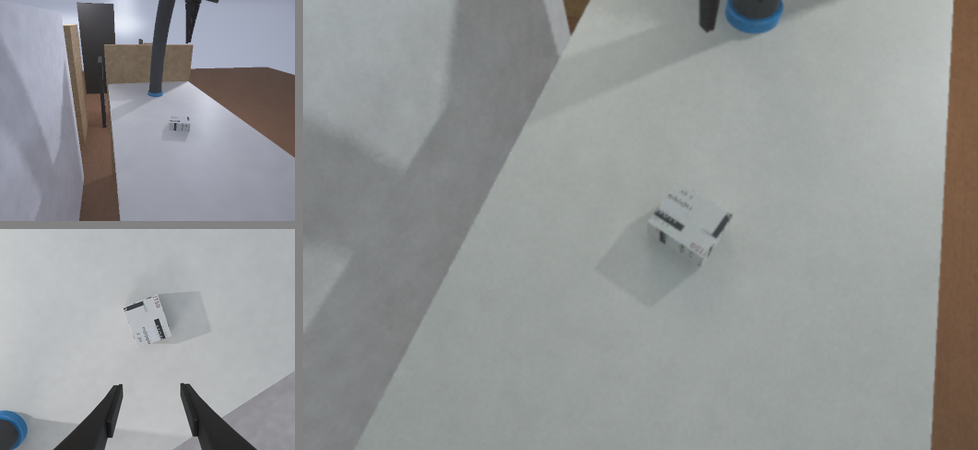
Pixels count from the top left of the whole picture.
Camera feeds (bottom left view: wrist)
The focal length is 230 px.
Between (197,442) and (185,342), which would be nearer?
(185,342)

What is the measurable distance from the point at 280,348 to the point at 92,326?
382 millimetres

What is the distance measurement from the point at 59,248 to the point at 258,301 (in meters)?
0.390

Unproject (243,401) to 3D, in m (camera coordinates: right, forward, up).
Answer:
(0.205, 0.487, -0.133)

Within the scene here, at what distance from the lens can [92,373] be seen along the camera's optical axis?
47.9 centimetres

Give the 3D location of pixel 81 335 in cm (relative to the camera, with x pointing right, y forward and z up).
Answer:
(-13.4, 46.1, 0.9)

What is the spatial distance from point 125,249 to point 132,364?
8.83 inches

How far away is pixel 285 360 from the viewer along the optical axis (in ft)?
1.527

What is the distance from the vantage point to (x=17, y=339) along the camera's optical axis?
465 millimetres

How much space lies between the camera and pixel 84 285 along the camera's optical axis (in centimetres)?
43.9

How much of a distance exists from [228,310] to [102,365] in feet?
0.911

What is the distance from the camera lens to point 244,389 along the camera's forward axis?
48.1 centimetres

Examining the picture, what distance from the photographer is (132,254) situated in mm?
424

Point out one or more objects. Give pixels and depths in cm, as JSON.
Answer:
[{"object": "box", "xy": [147, 321], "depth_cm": 41.8}]

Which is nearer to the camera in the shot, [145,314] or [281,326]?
[145,314]

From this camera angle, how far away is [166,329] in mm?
421

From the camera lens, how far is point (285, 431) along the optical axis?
653mm

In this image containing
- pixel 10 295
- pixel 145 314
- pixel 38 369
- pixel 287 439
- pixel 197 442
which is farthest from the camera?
pixel 197 442
